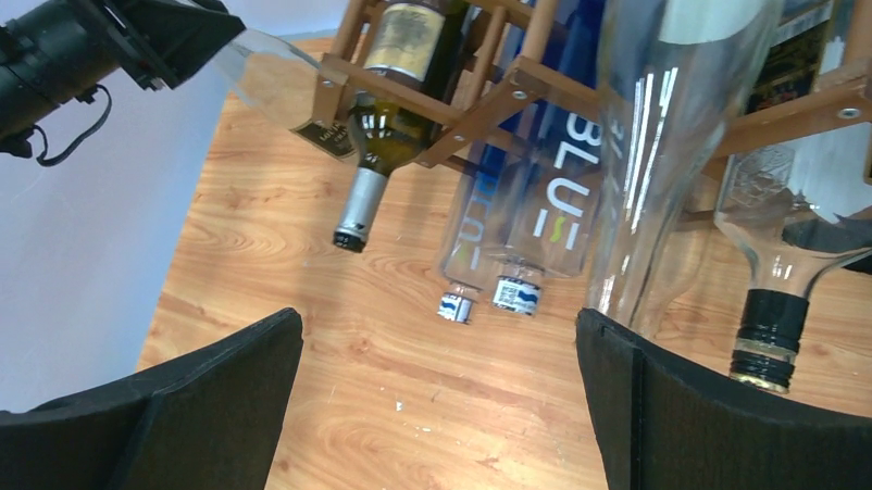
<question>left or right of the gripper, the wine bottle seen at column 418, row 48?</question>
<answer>I'd say left.</answer>
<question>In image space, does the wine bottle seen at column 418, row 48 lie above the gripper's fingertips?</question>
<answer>Yes.</answer>
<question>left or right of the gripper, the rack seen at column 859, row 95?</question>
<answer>I'd say right.</answer>
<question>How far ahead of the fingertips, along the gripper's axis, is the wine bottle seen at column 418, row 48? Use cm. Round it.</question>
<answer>The wine bottle seen at column 418, row 48: 29cm.</answer>
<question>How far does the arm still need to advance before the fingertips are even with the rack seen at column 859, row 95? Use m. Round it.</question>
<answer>Something like 0.09m.</answer>
